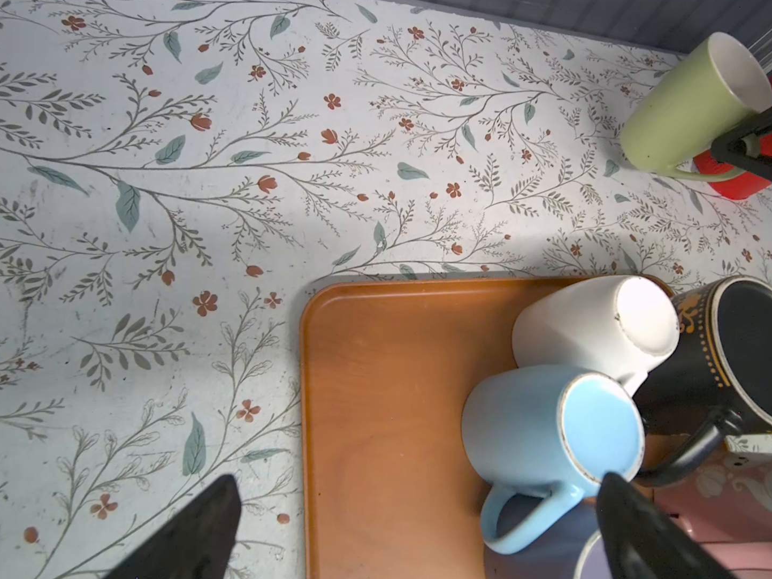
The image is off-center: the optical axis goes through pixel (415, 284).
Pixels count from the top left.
What would the camera-frame (x right, y down, z forward) coordinates of the mug be, in millimeters, if you shifted the origin to the gripper's fingertips? (249, -205, 242)
